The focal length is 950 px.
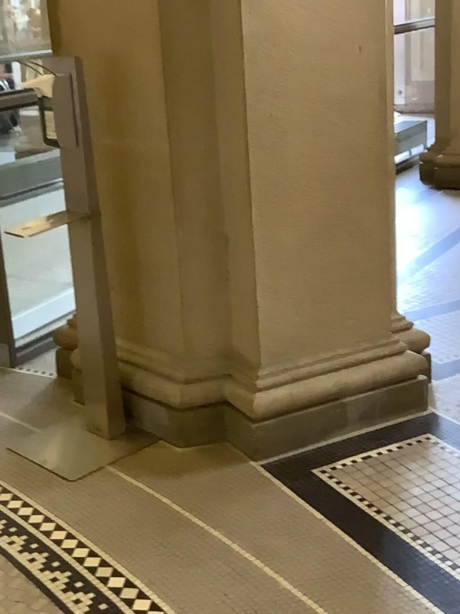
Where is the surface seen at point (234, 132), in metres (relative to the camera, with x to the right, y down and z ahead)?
(0.01, -0.55, 2.99)

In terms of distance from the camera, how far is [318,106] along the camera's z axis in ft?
10.0

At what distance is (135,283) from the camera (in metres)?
3.41

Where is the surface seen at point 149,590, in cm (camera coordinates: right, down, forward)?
(-21, 74, 252)

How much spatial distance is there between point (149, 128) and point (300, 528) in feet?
4.48

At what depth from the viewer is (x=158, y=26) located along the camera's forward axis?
299cm

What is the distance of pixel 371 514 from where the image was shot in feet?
9.28

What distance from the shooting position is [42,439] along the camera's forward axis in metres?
3.42

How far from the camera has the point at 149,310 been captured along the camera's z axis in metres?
3.36

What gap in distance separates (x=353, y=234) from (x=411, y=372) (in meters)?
0.55

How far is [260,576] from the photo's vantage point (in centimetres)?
256

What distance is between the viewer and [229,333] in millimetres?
3234

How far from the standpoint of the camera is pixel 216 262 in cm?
320

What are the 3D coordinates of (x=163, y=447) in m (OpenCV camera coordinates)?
(-0.23, 0.49, 3.31)
